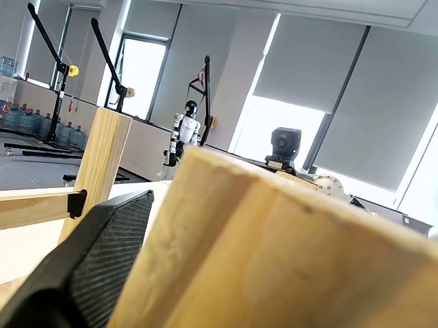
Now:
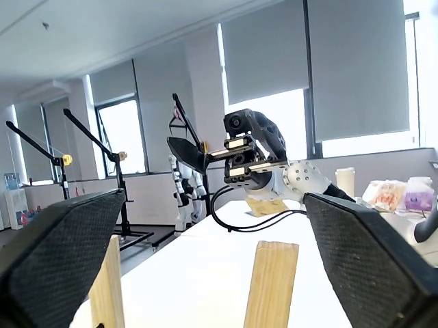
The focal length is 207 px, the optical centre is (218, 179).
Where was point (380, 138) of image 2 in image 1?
[366, 187]
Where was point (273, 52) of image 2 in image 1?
[315, 65]
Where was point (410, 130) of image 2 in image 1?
[396, 193]
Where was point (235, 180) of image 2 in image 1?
moved
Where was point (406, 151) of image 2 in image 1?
[384, 208]
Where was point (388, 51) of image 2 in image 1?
[412, 115]
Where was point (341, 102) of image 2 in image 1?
[350, 141]
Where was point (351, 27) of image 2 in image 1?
[393, 77]
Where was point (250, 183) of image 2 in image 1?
moved
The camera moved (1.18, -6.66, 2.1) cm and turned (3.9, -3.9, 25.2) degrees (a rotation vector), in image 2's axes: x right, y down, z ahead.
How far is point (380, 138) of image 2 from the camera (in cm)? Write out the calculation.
Same point in image 1: (366, 187)
Lens distortion: small
With the camera's turn undone = (366, 187) rotated by (-3.9, 3.9, -25.2) degrees = (379, 131)
Shift in y = 131 − 138 = -7 px, too small to triangulate
Estimated depth ≈ 219.0 cm
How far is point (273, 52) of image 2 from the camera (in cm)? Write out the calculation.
Same point in image 1: (315, 65)
Lens distortion: small
With the camera's turn undone = (315, 65) rotated by (-3.9, 3.9, -25.2) degrees = (273, 47)
Shift in y = 47 − 52 = -5 px, too small to triangulate
Estimated depth ≈ 241.3 cm
